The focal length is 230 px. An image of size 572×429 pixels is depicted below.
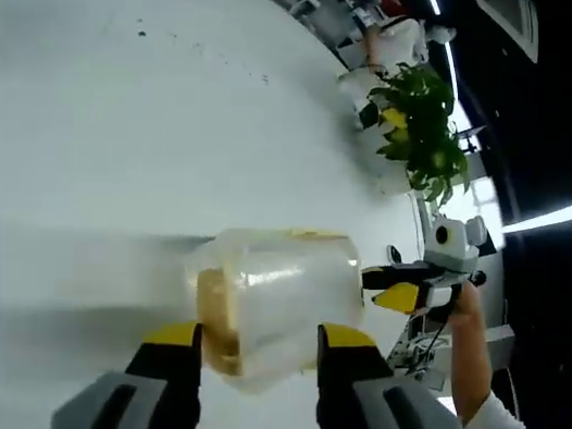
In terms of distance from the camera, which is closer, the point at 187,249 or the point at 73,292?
the point at 73,292

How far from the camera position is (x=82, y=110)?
4.63 inches

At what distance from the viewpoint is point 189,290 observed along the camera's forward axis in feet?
0.549

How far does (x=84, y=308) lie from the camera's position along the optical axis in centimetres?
9.9

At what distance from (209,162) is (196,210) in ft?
0.172

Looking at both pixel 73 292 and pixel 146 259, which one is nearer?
pixel 73 292

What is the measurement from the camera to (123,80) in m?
0.150

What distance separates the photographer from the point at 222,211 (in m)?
0.211

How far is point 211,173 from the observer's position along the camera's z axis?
0.211m

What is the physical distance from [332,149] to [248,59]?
23.5 cm

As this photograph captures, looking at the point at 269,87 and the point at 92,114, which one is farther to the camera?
the point at 269,87

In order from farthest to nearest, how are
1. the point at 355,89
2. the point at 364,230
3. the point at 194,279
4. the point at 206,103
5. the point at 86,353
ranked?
the point at 355,89
the point at 364,230
the point at 206,103
the point at 194,279
the point at 86,353

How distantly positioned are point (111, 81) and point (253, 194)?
0.641 ft

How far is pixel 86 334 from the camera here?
9.4 centimetres

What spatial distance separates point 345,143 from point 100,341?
556mm

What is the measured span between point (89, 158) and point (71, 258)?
0.077 meters

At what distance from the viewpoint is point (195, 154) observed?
0.201 metres

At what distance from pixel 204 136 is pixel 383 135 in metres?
0.423

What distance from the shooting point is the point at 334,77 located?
0.657 m

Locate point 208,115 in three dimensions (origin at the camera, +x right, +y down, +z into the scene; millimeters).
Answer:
(-82, -108, 223)

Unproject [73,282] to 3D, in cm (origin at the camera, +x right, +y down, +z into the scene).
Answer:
(-14.0, 4.5, 9.8)

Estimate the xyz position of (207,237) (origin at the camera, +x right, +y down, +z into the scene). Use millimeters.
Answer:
(-69, 21, 192)

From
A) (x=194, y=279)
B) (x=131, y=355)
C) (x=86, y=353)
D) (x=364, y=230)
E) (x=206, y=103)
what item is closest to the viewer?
(x=86, y=353)
